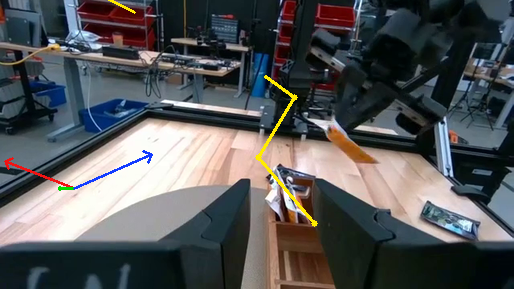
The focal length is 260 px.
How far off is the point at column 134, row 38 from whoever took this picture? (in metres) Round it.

4.0 m

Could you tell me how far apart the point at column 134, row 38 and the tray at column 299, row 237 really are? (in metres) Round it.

4.5 m

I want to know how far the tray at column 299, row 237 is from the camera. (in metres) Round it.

0.3 m

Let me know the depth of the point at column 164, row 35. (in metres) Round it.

4.2 m

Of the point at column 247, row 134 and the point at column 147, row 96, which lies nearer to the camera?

the point at column 247, row 134

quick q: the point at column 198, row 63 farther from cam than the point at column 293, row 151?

yep

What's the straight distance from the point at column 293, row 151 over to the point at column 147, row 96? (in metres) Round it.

3.1 m

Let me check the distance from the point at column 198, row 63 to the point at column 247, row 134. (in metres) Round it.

1.6 m

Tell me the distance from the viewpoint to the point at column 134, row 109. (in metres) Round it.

2.8 m

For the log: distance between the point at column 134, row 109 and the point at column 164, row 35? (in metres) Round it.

2.1 m

